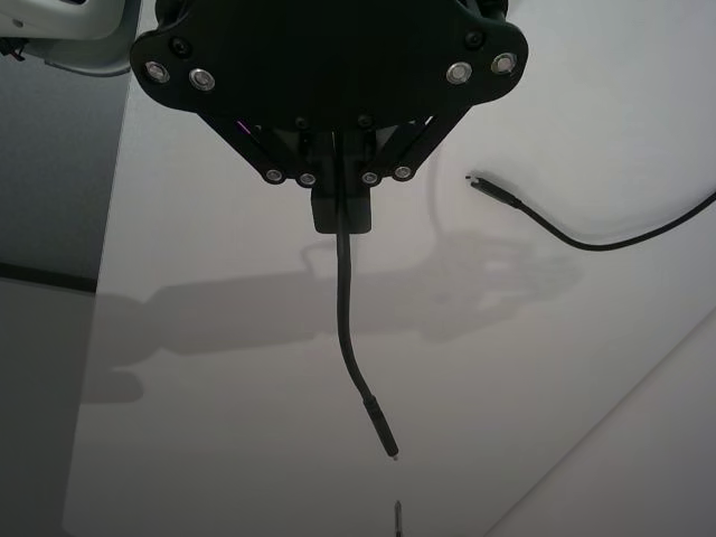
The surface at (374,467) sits 520 millimeters from the camera.
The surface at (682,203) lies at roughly 301 millimeters from the camera.
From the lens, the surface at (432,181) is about 281 millimeters away.
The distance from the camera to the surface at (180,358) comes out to 380 millimeters.
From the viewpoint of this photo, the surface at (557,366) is 405 millimeters away.
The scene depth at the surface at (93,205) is 1151 millimeters.
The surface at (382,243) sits 312 millimeters from the camera.
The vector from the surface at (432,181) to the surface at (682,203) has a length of 179 millimeters.
